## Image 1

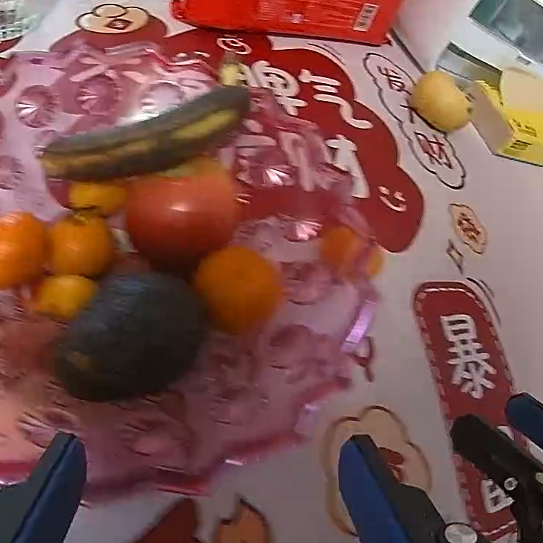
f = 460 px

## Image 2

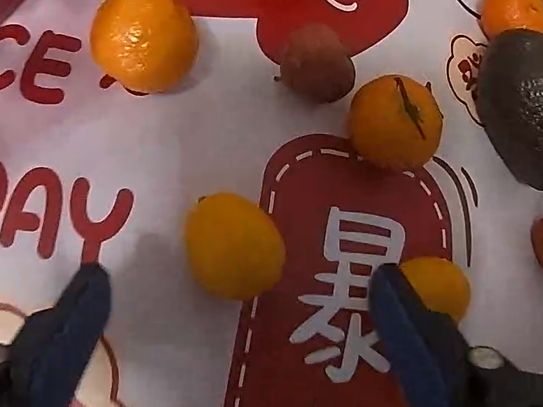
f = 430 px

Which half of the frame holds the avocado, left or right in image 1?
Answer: left
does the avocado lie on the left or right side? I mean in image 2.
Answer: right
